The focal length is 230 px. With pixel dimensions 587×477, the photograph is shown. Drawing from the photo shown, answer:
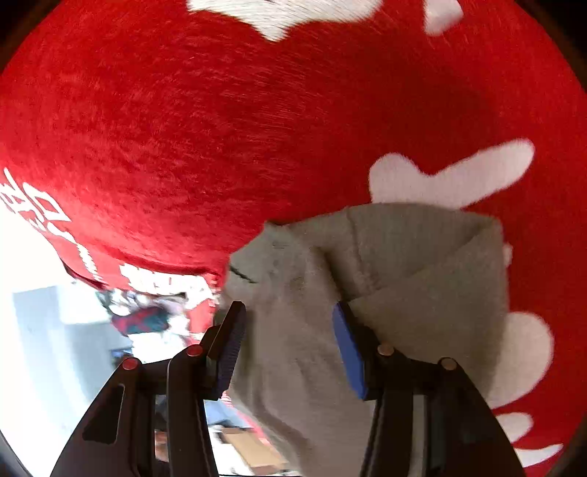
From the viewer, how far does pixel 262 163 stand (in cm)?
15.7

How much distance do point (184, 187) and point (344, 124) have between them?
0.450 ft

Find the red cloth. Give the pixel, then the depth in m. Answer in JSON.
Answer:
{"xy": [220, 128], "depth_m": 0.124}

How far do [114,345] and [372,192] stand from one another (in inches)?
210.48

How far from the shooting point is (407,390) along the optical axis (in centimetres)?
5.3

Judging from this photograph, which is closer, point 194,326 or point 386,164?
point 386,164

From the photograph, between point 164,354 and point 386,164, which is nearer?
point 386,164

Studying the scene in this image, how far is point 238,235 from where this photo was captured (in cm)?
26.8

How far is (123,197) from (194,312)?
2.423ft

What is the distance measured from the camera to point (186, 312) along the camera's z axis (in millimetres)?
884

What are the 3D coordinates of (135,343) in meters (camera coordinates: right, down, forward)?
(-0.779, 0.481, 0.887)

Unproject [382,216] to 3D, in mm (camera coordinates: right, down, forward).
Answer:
(65, -23, 146)

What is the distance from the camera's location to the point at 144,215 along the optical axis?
0.22 metres

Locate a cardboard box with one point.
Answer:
[253, 451]

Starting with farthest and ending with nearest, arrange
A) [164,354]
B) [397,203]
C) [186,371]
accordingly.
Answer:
[164,354], [397,203], [186,371]

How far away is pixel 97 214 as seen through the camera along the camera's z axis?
20.1cm

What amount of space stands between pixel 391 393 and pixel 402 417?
0.01 m

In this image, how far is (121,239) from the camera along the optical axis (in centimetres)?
26.9

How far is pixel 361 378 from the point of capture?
69mm
